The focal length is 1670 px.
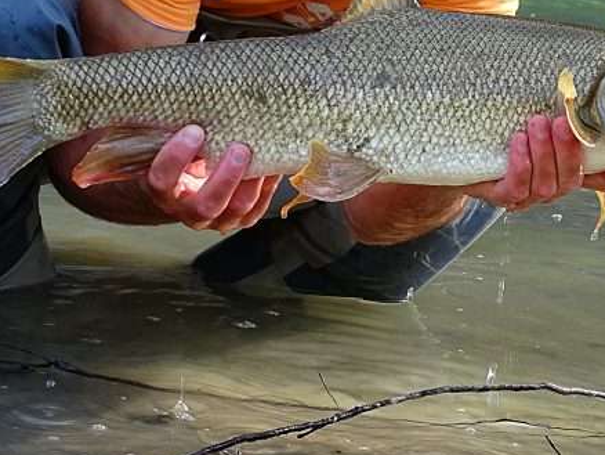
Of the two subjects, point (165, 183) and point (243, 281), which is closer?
point (165, 183)

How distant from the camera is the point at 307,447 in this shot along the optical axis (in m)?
3.63

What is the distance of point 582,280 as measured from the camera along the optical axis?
5.14 meters

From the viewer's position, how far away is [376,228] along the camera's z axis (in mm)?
4610

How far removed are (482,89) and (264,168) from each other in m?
0.52

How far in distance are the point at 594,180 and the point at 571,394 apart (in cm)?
55

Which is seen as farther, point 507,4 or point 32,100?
point 507,4

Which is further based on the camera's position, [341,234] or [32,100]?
[341,234]

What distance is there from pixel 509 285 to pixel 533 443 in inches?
51.7

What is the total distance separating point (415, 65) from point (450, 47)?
9 centimetres

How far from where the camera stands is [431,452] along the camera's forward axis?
12.1ft

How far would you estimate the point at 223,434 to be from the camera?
3.70 m

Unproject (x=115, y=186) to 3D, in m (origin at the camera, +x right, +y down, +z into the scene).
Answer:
(-0.47, -0.11, 4.25)

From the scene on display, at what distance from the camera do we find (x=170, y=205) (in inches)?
152

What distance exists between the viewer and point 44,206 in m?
5.55

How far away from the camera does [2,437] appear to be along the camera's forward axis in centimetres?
355

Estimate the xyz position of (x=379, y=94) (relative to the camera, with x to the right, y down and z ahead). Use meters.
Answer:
(0.17, -0.29, 3.60)

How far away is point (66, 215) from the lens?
5.46 metres

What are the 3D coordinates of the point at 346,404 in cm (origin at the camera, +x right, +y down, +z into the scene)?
(10, 42, 398)

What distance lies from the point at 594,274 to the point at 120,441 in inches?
82.6

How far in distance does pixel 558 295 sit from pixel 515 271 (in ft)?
0.90
